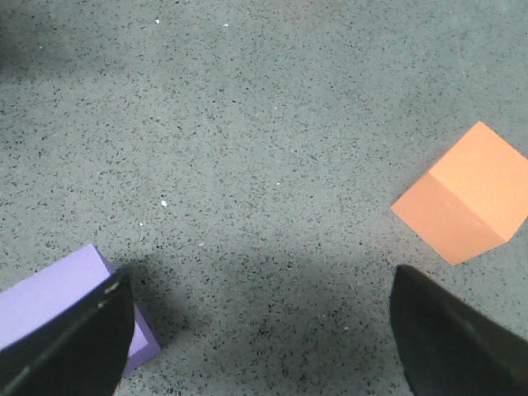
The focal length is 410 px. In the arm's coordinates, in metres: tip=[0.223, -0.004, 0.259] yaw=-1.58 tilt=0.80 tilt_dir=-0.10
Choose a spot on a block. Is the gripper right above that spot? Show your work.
Block: pixel (37, 299)
Where the gripper would land: (250, 344)
Error right in the picture ≈ -0.104 m
Error up in the picture ≈ 0.016 m
Picture right, in the arm's axes = (cos(yaw), sin(yaw)) = (cos(-1.58), sin(-1.58)) = (-0.009, -1.000)
Picture up, in the arm's axes = (-sin(yaw), cos(yaw)) = (1.000, -0.009)
Move = error right * picture right + error up * picture up = -0.104 * (-0.009, -1.000) + 0.016 * (1.000, -0.009) = (0.017, 0.104) m
Goal = tip + move = (0.223, -0.004) + (0.017, 0.104) = (0.240, 0.100) m
Distance to move = sqrt(0.017^2 + 0.104^2) = 0.105 m
Lined up (within 0.02 m)? 0.105 >= 0.02, so no
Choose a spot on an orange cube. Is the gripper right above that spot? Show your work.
Orange cube: pixel (466, 206)
Where the gripper would land: (250, 344)
Error right in the picture ≈ 0.128 m
Error up in the picture ≈ 0.072 m
Picture right, in the arm's axes = (cos(yaw), sin(yaw)) = (cos(-1.58), sin(-1.58)) = (-0.009, -1.000)
Picture up, in the arm's axes = (-sin(yaw), cos(yaw)) = (1.000, -0.009)
Move = error right * picture right + error up * picture up = 0.128 * (-0.009, -1.000) + 0.072 * (1.000, -0.009) = (0.071, -0.129) m
Goal = tip + move = (0.223, -0.004) + (0.071, -0.129) = (0.294, -0.133) m
Distance to move = sqrt(0.071^2 + (-0.129)^2) = 0.147 m
Lined up (within 0.02 m)? 0.147 >= 0.02, so no
